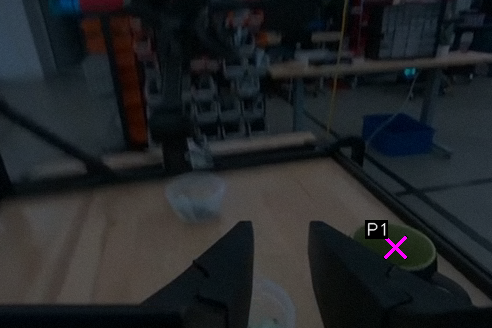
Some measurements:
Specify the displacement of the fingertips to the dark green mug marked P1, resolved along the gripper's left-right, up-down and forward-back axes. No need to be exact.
16 cm right, 16 cm down and 24 cm forward in the hand's frame.
